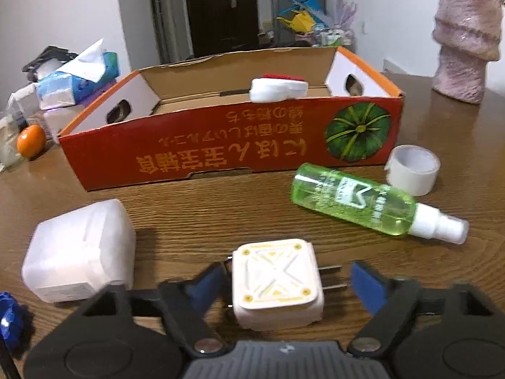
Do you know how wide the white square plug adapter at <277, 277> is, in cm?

4.3 centimeters

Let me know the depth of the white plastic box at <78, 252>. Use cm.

12.6 centimeters

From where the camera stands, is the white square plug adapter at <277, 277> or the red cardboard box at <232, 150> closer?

the white square plug adapter

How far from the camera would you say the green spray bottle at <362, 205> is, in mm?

171 millimeters

